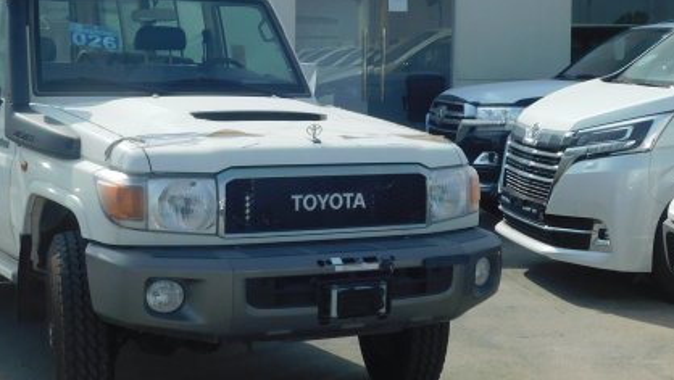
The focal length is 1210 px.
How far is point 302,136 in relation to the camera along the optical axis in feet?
16.4

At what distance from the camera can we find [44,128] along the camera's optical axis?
5.23 metres

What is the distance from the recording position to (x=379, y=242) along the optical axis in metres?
4.97

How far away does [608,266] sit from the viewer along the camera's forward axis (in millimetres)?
7866

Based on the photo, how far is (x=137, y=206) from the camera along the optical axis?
461 cm

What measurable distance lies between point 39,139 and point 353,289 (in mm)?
1592

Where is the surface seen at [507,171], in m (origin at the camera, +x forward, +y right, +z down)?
(8.78, 1.21, -0.14)

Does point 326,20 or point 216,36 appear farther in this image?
point 326,20

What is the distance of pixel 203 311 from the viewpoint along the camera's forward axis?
4.56 m

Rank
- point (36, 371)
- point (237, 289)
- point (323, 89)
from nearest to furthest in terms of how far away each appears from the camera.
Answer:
point (237, 289), point (36, 371), point (323, 89)

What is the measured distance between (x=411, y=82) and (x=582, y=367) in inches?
346

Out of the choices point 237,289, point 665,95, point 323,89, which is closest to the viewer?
point 237,289

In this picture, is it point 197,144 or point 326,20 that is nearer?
point 197,144

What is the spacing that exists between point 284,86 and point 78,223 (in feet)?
5.56

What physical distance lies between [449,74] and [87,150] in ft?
35.5

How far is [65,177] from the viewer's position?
5044mm

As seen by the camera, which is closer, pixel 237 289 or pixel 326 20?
pixel 237 289

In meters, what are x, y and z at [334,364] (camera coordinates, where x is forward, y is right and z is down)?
(6.46, -0.02, 0.92)

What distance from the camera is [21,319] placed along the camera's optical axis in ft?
19.8

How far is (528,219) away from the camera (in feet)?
27.4

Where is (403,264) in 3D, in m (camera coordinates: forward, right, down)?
(4.86, 0.26, 0.29)

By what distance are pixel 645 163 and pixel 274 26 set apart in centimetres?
265

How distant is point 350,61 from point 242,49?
8827mm
